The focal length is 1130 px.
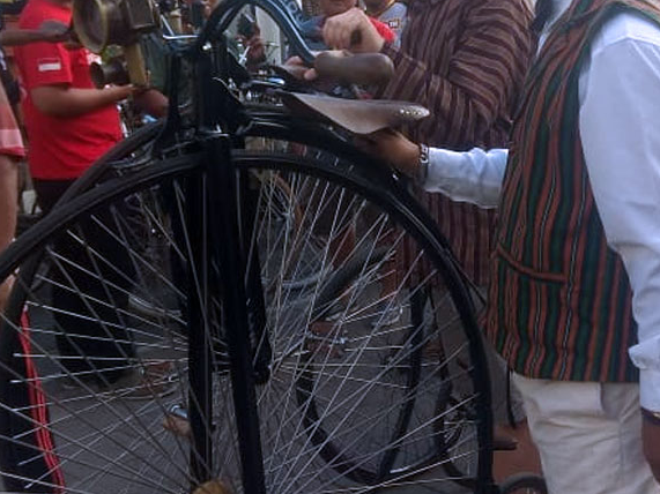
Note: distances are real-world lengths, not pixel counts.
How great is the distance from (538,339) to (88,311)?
899mm

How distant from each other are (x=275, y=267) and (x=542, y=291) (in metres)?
0.66

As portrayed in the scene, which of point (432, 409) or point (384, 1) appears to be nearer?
point (432, 409)

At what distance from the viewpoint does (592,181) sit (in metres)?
1.89

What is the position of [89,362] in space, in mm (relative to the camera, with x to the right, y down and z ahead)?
(-480, 232, 2301)

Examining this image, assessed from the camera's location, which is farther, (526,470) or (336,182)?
(526,470)

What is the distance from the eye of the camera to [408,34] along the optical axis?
3.09 m

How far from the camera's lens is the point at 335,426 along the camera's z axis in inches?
104

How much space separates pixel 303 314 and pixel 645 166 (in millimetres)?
838

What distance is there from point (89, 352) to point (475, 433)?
1.12 metres

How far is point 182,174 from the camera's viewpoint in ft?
6.56

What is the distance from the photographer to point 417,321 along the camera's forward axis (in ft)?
8.68

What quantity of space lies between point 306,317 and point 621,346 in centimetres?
68

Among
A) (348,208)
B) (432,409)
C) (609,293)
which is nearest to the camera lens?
(609,293)

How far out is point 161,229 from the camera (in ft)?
6.82

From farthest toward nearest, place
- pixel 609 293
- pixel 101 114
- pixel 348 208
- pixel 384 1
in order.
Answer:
pixel 384 1
pixel 101 114
pixel 348 208
pixel 609 293

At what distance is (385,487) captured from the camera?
2.52 meters

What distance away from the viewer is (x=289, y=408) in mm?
2403

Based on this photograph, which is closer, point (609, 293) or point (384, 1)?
point (609, 293)

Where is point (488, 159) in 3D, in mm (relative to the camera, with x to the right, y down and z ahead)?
(332, -183, 2342)

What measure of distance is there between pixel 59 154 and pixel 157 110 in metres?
2.19

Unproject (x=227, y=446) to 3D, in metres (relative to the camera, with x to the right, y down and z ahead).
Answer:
(-0.20, 0.39, 2.23)

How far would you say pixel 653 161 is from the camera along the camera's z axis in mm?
1824
